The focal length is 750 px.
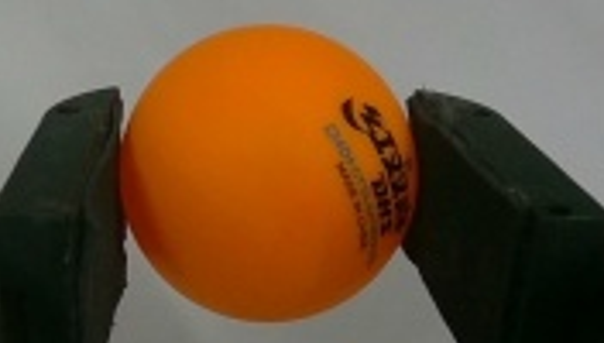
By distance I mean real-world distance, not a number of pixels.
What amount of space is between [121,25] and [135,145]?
11.5 cm

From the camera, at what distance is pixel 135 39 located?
18.6 cm

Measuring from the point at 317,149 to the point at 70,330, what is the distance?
29 millimetres

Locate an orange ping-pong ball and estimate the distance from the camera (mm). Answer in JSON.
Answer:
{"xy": [259, 186], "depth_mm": 72}

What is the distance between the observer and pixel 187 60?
0.268 ft

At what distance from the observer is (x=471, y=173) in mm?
79

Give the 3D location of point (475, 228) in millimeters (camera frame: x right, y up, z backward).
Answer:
(17, -6, -79)

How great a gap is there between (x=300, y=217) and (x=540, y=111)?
0.145 meters

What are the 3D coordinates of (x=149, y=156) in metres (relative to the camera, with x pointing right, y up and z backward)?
(-0.016, 0.002, -0.078)

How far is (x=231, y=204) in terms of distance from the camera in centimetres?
7.3

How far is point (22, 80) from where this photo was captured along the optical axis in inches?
6.87

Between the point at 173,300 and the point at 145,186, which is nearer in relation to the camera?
the point at 145,186

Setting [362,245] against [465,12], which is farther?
[465,12]

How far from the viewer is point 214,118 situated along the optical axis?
74 mm

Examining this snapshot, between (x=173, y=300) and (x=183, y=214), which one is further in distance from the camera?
(x=173, y=300)

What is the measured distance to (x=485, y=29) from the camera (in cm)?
21.0

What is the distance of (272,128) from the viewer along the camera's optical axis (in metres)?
0.073

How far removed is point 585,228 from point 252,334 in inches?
4.11
